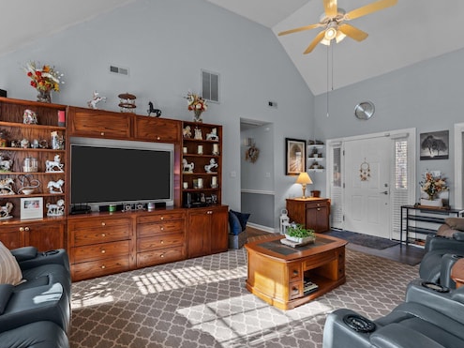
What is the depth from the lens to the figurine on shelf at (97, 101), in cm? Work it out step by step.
Opposite edges: (98, 92), (88, 107)
Real size across the line of sight: about 25.7 cm
Size in the image = sqrt((98 - 88)^2 + (107 - 92)^2) = 18 px
Focal length: about 260 px
Distance = focal length * real size / size in the image = 260 * 25.7 / 18 = 371.2 cm
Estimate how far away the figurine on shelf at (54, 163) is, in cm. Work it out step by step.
Opposite edges: (45, 164), (64, 164)
Real size across the line of sight: about 24.1 cm
Size in the image = 64 - 45 = 19 px
Distance = focal length * real size / size in the image = 260 * 24.1 / 19 = 329.8 cm
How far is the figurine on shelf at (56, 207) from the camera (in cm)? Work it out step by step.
Opposite edges: (46, 207), (65, 207)
Real size across the line of sight: about 24.5 cm
Size in the image = 65 - 46 = 19 px
Distance = focal length * real size / size in the image = 260 * 24.5 / 19 = 335.3 cm
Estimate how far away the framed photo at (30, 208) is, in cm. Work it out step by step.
Opposite edges: (20, 209), (43, 209)
Real size across the line of sight: about 28.1 cm
Size in the image = 43 - 20 = 23 px
Distance = focal length * real size / size in the image = 260 * 28.1 / 23 = 317.7 cm
